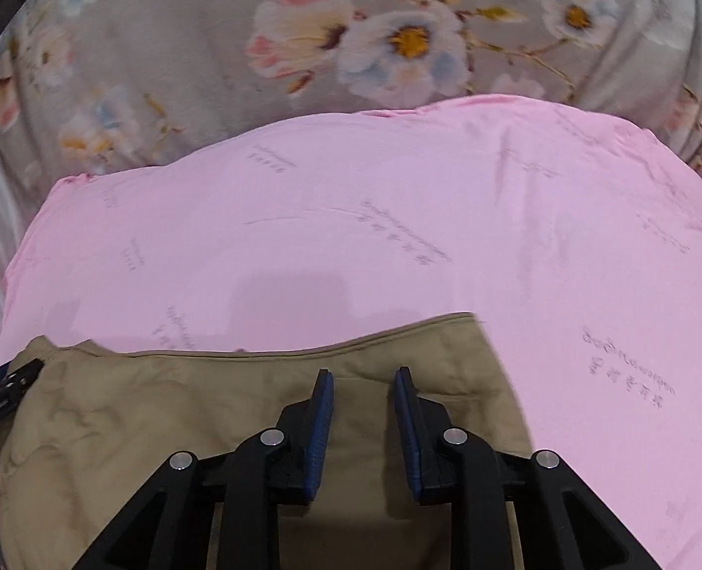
Query: Checking: how far is pixel column 131, row 192 from my camera right now, in centimetres? A rough figure will do.
Result: around 44 cm
Query: Do you think pixel column 454, row 440 or pixel column 253, row 54 is closer to the camera?
Result: pixel column 454, row 440
Query: what depth is pixel column 195, row 97 at
[centimetres] A rough figure will do.
Result: around 42 cm
Query: How much is the distance from pixel column 253, row 54 to pixel column 454, row 440, in centimetres? A rough figure will do.
Result: around 55 cm
Query: Let me know the depth of pixel column 342, row 155. [centimetres] A rough figure will do.
Result: around 37 cm
Query: Give me the depth of pixel column 294, row 497. [centimetres] A rough figure will do.
Result: around 6 cm
Query: Need depth of pixel column 305, row 140 from the camera. [centimetres] A rough figure will do.
Result: around 41 cm
